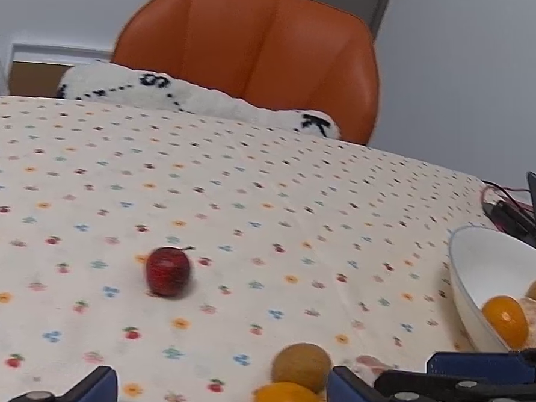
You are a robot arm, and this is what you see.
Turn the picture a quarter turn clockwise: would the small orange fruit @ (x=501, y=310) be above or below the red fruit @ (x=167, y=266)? Below
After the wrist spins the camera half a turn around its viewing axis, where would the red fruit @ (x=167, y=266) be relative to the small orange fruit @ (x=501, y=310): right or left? Right
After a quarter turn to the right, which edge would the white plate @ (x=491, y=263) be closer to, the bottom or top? Bottom
